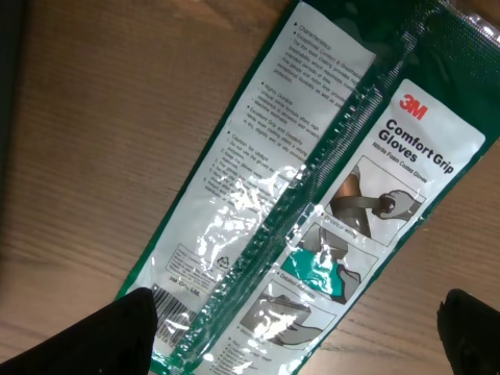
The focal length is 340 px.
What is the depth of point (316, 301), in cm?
22.2
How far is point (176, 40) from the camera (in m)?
0.191
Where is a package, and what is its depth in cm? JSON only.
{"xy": [389, 84], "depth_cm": 18.9}
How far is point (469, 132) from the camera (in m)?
0.194
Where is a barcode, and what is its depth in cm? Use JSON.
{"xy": [175, 316], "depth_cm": 24.1}
